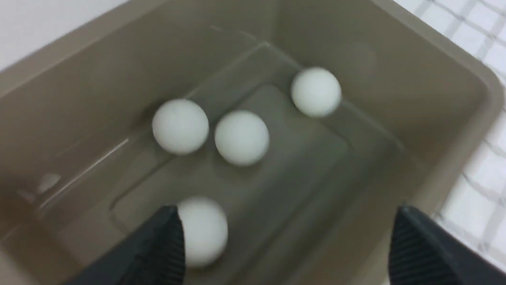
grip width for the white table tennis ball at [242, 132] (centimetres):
4.1
